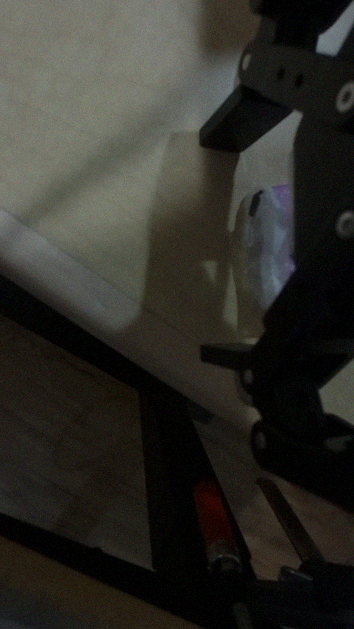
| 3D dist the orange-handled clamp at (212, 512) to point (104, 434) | 0.63 m |
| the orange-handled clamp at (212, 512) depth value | 0.26 m |
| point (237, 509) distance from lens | 0.94 m |
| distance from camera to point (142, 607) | 0.14 m |
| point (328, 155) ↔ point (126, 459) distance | 0.88 m |
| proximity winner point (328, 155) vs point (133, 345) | point (328, 155) |
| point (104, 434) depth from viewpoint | 0.85 m |
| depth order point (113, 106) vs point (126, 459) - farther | point (126, 459) |
